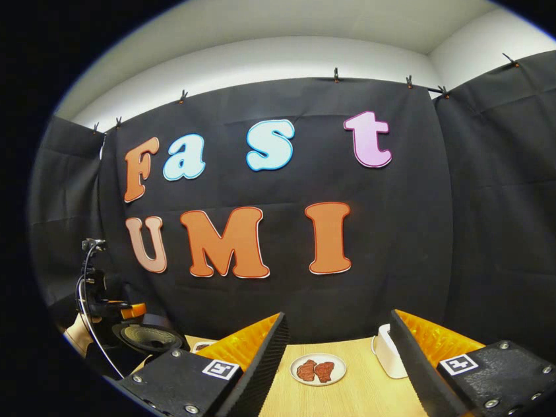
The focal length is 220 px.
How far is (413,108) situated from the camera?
0.70 meters

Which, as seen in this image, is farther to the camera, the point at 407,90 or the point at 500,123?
the point at 407,90

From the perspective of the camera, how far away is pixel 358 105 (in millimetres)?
746

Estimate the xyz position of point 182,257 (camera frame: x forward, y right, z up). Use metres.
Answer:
(0.842, -0.436, -0.228)

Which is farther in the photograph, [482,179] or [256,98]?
[256,98]

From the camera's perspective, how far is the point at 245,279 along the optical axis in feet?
2.62

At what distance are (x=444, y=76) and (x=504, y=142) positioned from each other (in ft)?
4.19

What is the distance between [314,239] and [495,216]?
701 mm

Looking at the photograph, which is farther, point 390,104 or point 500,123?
point 390,104

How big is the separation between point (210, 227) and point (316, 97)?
74.1cm

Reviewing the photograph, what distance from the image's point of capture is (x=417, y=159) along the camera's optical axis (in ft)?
2.30

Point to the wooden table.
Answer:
(366,394)

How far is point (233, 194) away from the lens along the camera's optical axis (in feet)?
2.64

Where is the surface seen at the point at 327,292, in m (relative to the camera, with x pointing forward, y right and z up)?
(0.751, 0.180, -0.375)

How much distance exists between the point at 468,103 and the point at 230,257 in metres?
1.26

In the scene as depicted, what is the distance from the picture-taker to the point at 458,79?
837 mm

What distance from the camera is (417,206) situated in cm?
69.8

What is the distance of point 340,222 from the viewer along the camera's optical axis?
2.444ft
